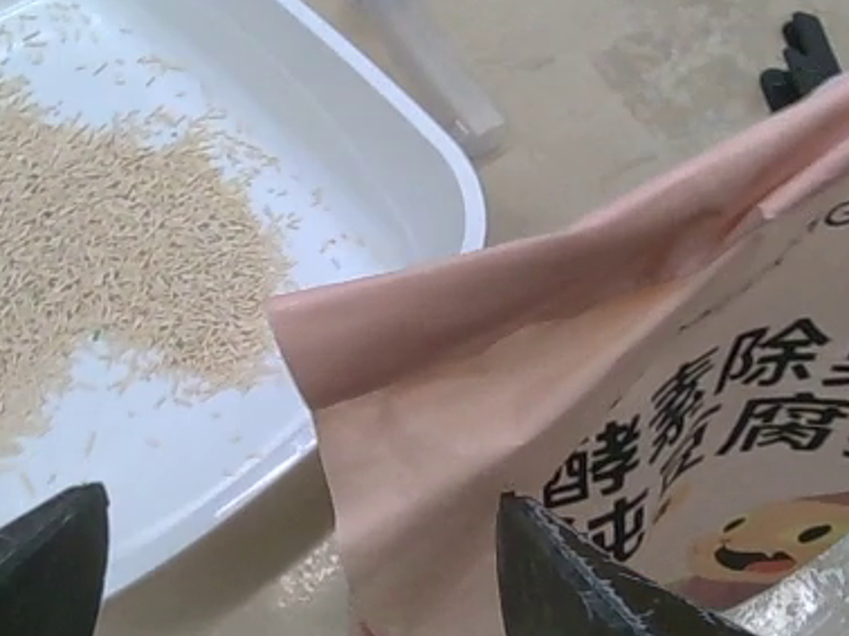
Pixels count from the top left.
**Question:** If the camera pans left, will the litter box at pixel column 156, row 457 drift toward the middle of the frame?
(a) yes
(b) no
**Answer:** a

**Question:** For the quickest grab of the litter box at pixel column 156, row 457, should the gripper parked at the left or right edge of the picture be used?
(a) right
(b) left
**Answer:** b

